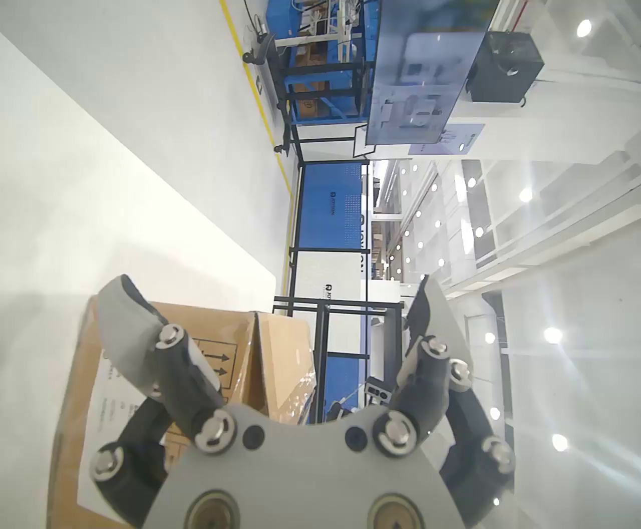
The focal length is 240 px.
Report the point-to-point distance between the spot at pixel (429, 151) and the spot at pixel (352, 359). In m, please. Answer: 3.12
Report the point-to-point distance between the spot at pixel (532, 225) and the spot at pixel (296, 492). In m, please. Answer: 5.54
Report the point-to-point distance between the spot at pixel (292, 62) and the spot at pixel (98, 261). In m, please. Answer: 3.31
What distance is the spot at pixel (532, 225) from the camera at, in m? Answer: 3.91
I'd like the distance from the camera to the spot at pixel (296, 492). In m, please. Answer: 0.05
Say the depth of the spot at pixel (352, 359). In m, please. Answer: 3.00
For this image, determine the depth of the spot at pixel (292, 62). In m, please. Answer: 2.59
